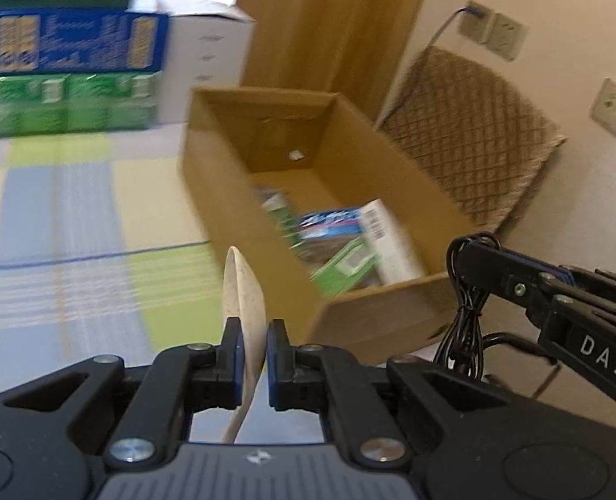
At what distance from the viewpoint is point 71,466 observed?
0.165 ft

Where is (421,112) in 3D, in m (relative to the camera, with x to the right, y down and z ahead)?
(0.271, -0.316, 0.940)

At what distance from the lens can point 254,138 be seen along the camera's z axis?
552 millimetres

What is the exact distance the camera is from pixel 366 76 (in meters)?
1.02

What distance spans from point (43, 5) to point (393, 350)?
569 mm

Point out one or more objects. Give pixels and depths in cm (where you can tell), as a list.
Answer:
- cable (465, 323)
- open cardboard box (359, 317): 31.0 cm
- beige spoon (243, 298)

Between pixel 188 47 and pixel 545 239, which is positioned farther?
pixel 545 239

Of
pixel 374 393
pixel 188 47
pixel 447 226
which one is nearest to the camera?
pixel 374 393

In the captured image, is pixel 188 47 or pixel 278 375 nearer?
pixel 278 375

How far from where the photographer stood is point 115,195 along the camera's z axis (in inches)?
18.74

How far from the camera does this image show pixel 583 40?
2.072 feet

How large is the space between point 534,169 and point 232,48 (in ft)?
1.93

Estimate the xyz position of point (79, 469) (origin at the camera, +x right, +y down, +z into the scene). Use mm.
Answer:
(-32, 33, 50)

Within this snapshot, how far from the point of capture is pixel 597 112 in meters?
0.65

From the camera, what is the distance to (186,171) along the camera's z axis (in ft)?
1.68

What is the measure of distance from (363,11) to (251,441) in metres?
0.90

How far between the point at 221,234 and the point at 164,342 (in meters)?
0.12

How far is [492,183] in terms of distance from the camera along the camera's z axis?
81.4 centimetres
